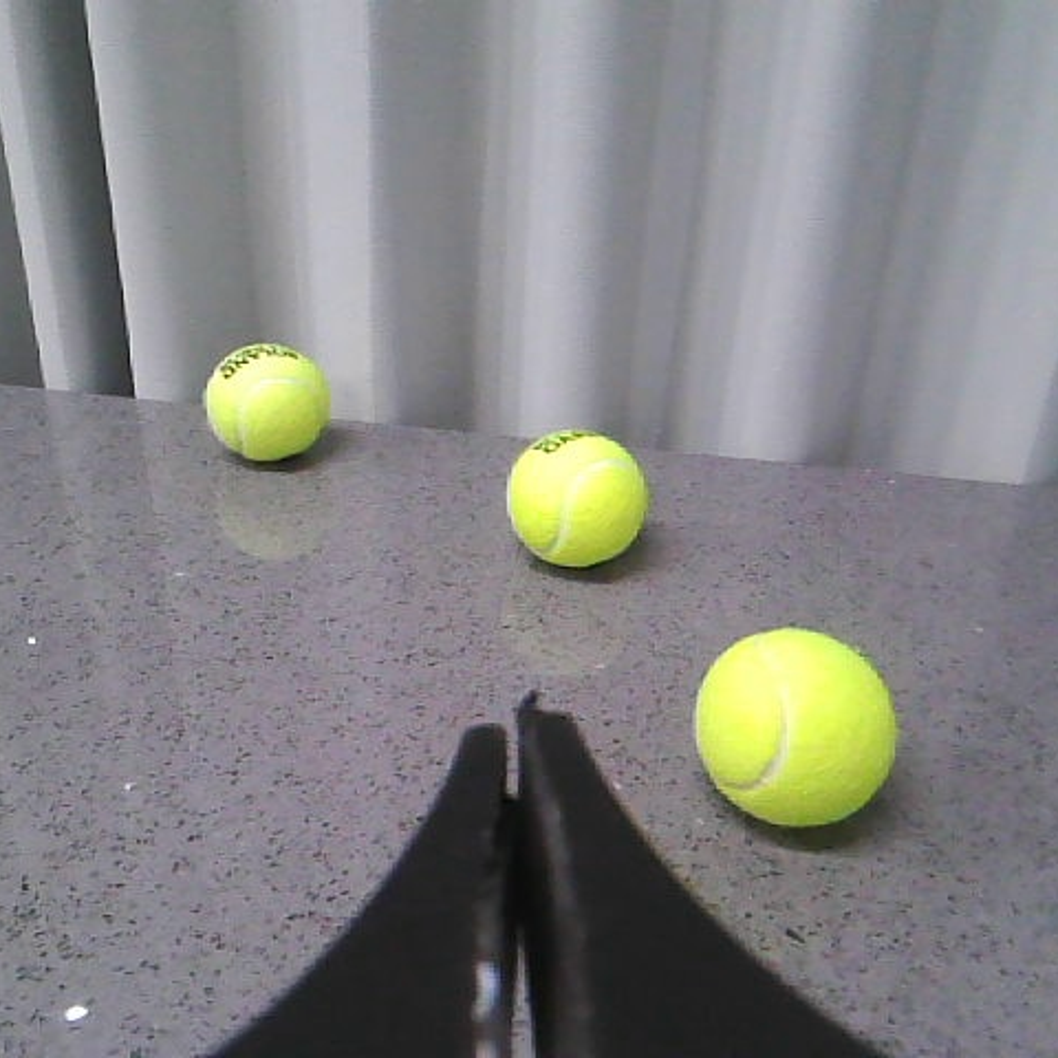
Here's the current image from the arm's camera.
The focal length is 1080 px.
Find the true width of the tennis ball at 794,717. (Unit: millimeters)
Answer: Around 65 mm.
